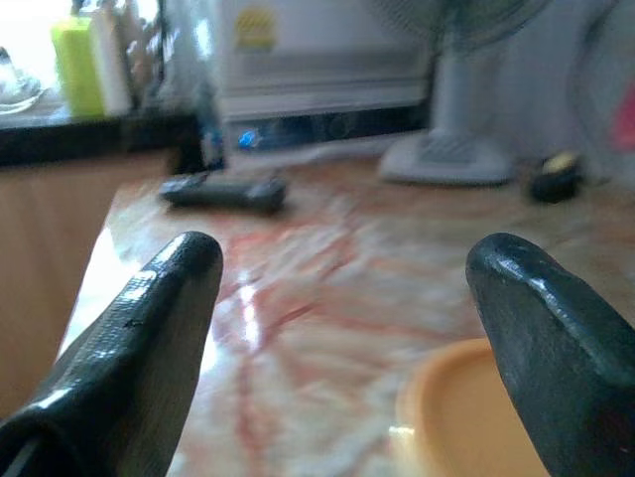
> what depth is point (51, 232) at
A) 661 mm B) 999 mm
B)
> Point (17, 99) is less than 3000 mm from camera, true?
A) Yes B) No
A)
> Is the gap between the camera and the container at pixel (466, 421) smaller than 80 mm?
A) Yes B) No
B)
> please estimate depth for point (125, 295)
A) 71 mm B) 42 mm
A)
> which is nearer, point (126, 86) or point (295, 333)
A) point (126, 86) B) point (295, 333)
B)
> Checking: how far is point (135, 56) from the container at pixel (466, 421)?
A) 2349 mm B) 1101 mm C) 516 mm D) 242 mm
B)
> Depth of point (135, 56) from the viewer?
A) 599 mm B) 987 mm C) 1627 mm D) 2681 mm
B)
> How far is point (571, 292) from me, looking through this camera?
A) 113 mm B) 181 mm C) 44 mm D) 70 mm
D)
